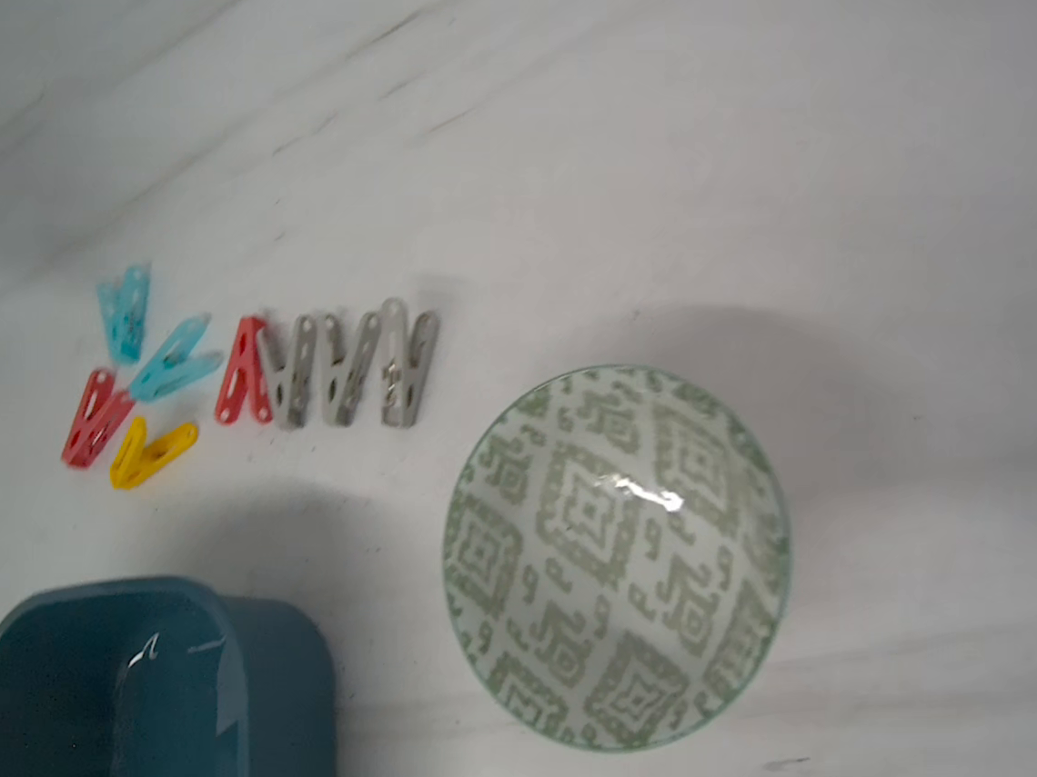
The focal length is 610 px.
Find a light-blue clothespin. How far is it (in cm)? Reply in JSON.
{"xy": [125, 294], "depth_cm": 38.1}
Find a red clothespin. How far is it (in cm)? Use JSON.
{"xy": [106, 404], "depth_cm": 36.2}
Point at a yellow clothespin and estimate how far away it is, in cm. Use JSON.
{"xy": [143, 458], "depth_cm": 35.0}
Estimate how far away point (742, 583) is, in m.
0.212
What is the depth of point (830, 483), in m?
0.234
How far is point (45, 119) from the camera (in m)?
0.442
